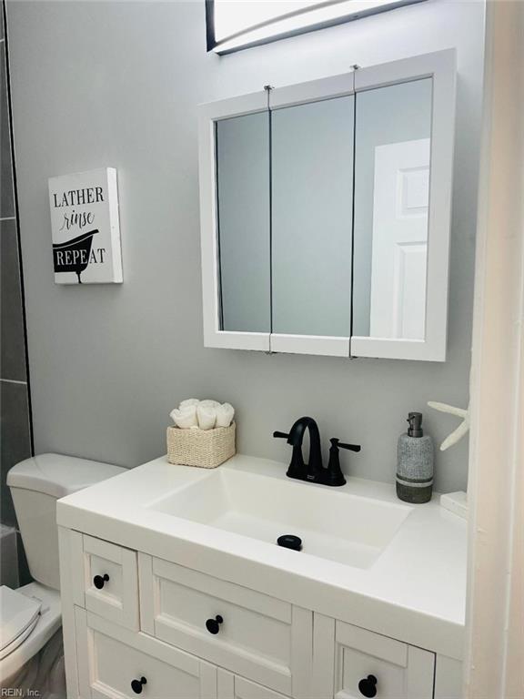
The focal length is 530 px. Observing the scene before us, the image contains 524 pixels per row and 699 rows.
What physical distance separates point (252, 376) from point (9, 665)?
98 cm

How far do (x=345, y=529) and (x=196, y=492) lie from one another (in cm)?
38

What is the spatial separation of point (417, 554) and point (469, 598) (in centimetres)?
61

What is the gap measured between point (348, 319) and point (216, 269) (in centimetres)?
40

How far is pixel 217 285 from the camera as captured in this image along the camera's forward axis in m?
1.43

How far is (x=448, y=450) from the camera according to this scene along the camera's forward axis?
1.21 meters

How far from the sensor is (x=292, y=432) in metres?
1.29

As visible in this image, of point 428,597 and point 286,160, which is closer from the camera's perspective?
point 428,597

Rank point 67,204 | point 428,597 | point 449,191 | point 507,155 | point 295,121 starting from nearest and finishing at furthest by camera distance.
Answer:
point 507,155, point 428,597, point 449,191, point 295,121, point 67,204

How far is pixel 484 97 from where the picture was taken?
0.37m

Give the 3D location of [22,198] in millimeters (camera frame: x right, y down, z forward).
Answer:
(-862, -541, 1890)

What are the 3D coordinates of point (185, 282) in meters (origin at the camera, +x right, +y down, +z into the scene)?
(-0.23, -0.20, 1.55)

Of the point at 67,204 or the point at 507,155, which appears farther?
the point at 67,204

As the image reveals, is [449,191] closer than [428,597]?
No

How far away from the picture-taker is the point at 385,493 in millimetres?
1252

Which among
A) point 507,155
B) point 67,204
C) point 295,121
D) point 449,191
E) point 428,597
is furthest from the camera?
point 67,204

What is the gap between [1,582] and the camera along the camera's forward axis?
2014 millimetres

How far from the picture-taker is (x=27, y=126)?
1.83 meters

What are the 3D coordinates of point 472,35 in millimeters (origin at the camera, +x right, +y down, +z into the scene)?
(436, -649, 1088)

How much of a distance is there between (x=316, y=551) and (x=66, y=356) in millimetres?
1138

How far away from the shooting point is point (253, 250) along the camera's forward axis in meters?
1.38

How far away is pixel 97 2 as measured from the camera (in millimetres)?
1610

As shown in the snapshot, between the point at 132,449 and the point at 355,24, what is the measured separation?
1363mm
